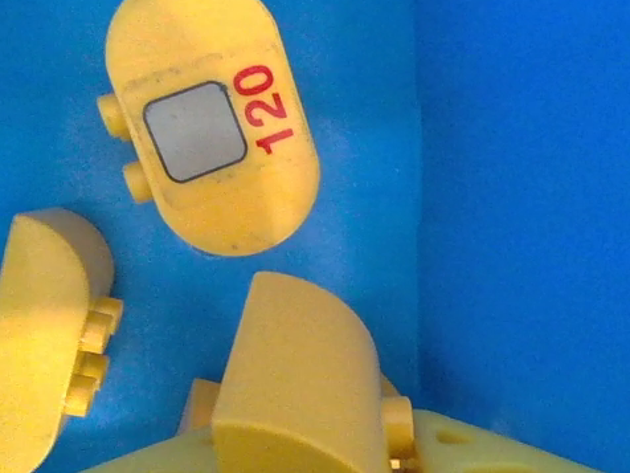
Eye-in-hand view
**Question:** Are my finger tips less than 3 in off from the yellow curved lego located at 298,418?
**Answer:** Yes.

